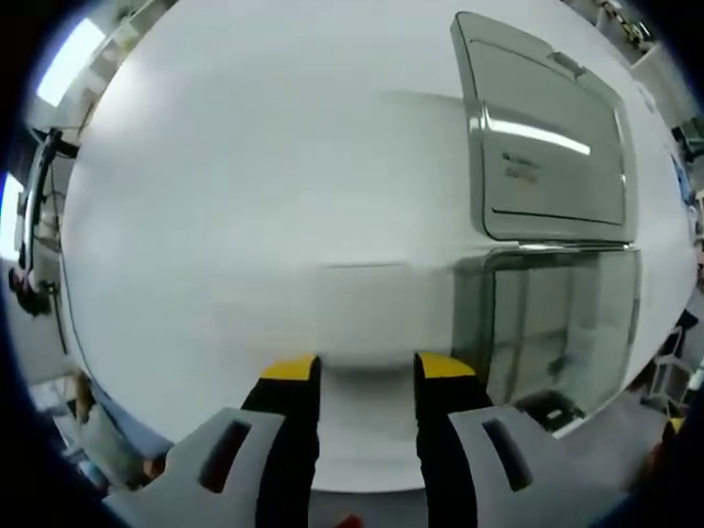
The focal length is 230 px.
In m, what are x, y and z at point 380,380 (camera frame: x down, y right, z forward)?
(0.073, 0.011, 0.126)

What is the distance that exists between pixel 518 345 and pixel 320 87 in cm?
22.6

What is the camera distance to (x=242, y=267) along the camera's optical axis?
130mm

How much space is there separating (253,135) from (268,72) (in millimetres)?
68

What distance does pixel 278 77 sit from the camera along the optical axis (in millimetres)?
136

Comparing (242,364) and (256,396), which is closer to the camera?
(256,396)

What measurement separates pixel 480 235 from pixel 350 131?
0.102 meters

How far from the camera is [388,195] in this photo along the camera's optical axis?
13.0cm

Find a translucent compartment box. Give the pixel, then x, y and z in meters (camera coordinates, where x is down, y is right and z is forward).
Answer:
(556,330), at (0.055, 0.145, 0.123)

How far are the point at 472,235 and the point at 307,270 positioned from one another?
0.322 ft

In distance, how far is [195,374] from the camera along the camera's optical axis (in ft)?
0.419

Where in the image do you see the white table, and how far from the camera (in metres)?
[220, 165], 0.133 metres

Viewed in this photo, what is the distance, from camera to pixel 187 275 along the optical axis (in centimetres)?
13.1

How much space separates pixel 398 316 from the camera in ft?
0.417

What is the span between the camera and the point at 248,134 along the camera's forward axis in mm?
134

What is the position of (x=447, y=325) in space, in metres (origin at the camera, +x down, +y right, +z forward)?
(0.040, 0.050, 0.126)

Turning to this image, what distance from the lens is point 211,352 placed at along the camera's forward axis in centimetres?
12.8

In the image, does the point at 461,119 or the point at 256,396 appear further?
the point at 461,119

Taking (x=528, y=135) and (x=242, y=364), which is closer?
(x=528, y=135)
